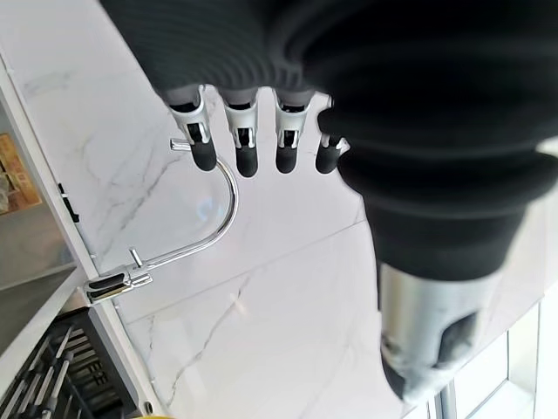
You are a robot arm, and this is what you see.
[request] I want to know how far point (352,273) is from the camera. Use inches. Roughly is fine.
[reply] 34 inches.
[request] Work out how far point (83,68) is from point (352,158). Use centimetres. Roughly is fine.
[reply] 68 centimetres.
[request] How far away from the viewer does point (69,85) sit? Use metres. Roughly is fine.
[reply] 0.52 metres.
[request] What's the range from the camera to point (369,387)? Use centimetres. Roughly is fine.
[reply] 98 centimetres.
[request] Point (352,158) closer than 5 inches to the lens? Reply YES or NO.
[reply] YES.
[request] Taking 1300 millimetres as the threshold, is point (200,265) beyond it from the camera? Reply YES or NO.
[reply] NO.
